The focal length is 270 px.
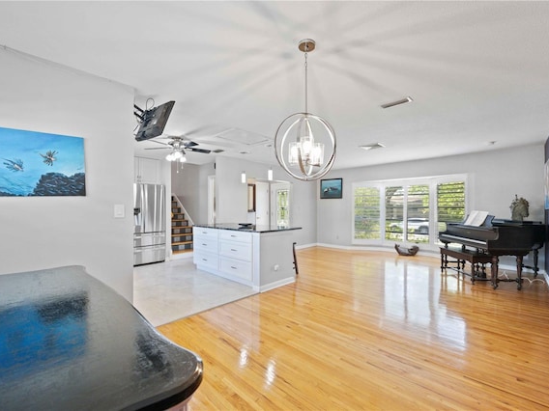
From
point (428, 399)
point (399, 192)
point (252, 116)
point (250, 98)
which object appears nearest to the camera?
point (428, 399)

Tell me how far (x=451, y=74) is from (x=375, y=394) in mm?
2704

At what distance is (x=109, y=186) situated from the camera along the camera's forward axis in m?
2.59

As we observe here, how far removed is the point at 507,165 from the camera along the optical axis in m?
5.47

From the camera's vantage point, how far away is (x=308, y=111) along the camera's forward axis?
3396 mm

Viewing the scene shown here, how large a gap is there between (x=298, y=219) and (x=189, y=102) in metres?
5.58

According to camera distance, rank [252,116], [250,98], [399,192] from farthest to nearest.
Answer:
[399,192] > [252,116] > [250,98]

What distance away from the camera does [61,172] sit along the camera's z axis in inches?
91.9

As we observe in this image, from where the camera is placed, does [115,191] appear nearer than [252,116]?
Yes

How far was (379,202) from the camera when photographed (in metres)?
7.62

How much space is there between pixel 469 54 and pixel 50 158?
3481 millimetres

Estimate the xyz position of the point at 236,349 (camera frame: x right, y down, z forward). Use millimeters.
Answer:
(-342, 1302, 2446)

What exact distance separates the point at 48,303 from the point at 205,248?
4.13m

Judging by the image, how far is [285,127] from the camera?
404 cm

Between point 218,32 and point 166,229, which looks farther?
point 166,229

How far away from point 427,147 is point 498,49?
354 cm

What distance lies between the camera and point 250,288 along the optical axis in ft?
13.7

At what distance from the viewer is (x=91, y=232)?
8.16 ft

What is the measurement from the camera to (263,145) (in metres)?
5.19

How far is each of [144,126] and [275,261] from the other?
2697 millimetres

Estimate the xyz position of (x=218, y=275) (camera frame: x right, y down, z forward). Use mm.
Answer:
(-993, 1256, 4871)

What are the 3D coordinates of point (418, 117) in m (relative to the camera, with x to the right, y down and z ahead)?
(1.91, -1.17, 3.55)
